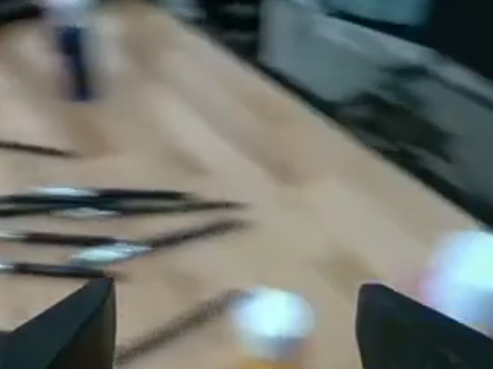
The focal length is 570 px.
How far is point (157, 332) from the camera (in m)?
0.36
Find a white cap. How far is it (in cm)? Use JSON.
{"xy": [275, 318], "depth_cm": 25.1}
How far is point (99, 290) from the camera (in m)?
0.10
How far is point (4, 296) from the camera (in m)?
0.39
